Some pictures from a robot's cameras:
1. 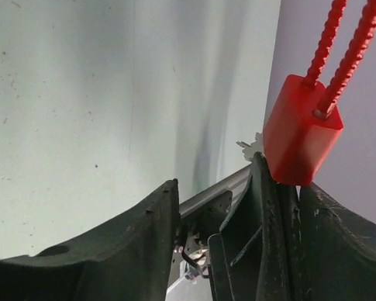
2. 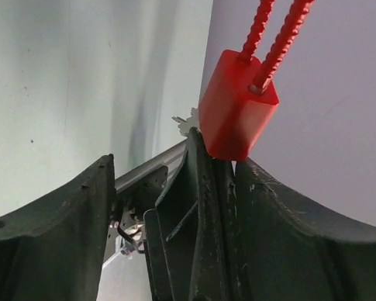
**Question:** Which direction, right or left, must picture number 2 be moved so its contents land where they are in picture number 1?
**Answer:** right

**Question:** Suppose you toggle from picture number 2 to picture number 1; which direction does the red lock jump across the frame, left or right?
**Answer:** right

